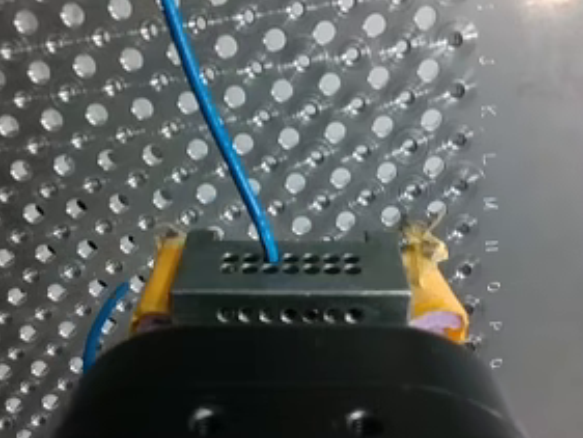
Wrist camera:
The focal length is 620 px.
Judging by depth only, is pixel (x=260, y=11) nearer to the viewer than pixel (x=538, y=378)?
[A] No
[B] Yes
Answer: [B] Yes
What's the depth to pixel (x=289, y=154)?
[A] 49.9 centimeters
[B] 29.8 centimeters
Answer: [B] 29.8 centimeters
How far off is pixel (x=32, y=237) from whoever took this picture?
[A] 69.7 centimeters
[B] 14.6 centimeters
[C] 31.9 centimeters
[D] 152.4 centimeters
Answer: [C] 31.9 centimeters
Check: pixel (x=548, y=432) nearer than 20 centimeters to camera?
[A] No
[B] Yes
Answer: [A] No
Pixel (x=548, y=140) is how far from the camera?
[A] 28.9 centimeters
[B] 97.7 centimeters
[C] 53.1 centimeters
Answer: [A] 28.9 centimeters
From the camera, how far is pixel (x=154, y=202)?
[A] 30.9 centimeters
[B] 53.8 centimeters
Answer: [A] 30.9 centimeters
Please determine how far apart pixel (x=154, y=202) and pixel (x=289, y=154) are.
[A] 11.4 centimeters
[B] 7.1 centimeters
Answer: [B] 7.1 centimeters
